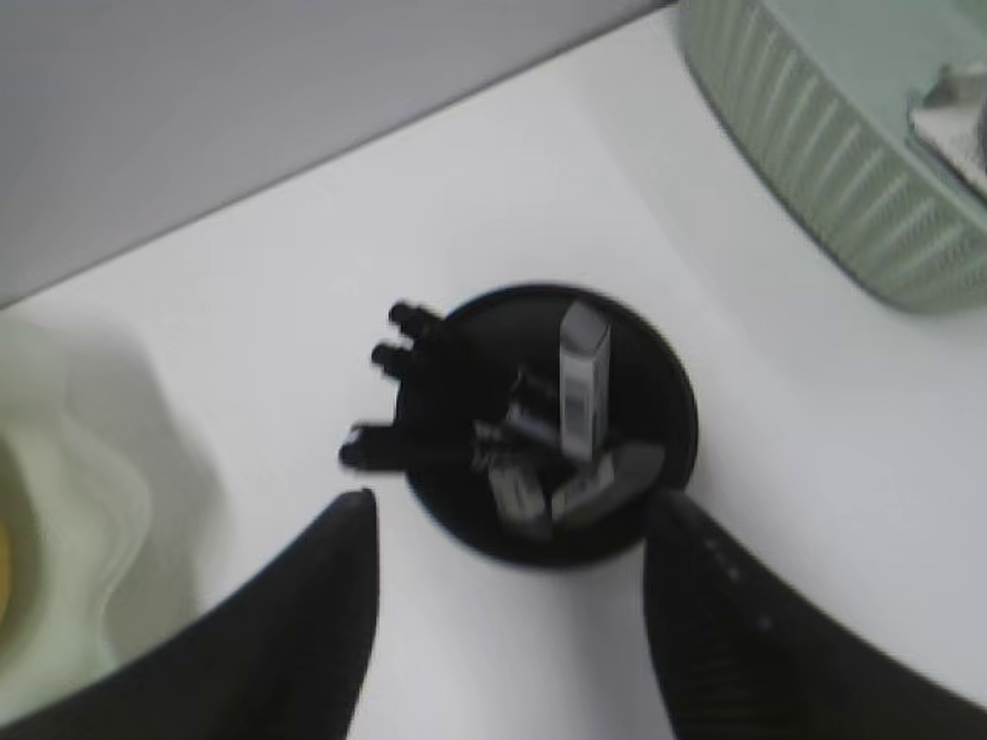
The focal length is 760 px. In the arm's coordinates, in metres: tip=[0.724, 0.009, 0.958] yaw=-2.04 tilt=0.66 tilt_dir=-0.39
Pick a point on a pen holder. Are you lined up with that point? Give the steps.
Pen holder: pixel (512, 322)
Where the gripper would land if it went straight down: (519, 552)
Offset right in the picture ≈ -0.002 m
Offset up in the picture ≈ 0.056 m
Picture right, in the arm's axes = (cos(yaw), sin(yaw)) = (cos(-2.04), sin(-2.04)) = (-0.452, -0.892)
Picture up, in the arm's axes = (-sin(yaw), cos(yaw)) = (0.892, -0.452)
Move = offset right × picture right + offset up × picture up = -0.002 × (-0.452, -0.892) + 0.056 × (0.892, -0.452) = (0.051, -0.024) m
Goal = tip + move = (0.724, 0.009) + (0.051, -0.024) = (0.775, -0.015) m
Distance to move = √(0.051² + (-0.024)²) = 0.056 m
Lined up (within 0.02 m)? 0.056 ≥ 0.02, so no
